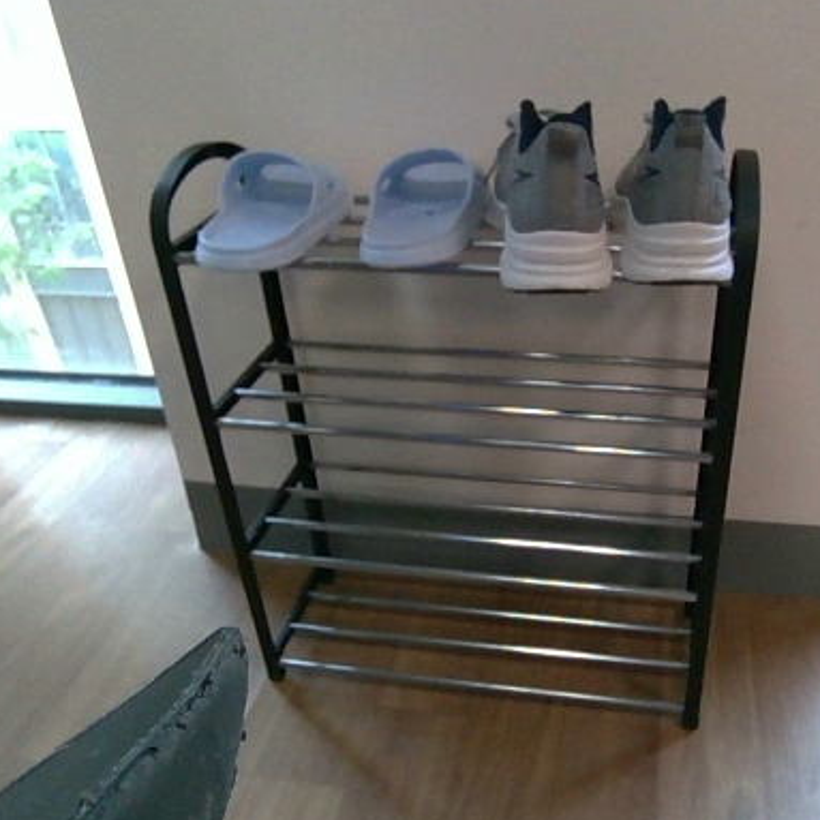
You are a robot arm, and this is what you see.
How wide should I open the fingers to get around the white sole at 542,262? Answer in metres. That'd be about 0.041 metres.
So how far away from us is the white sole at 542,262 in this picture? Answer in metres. The camera is 0.624 metres from the white sole at 542,262.
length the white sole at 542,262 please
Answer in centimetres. It's about 8.0 centimetres long.
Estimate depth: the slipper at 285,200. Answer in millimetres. The depth is 742 millimetres.
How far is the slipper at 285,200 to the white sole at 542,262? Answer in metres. About 0.265 metres, straight-line.
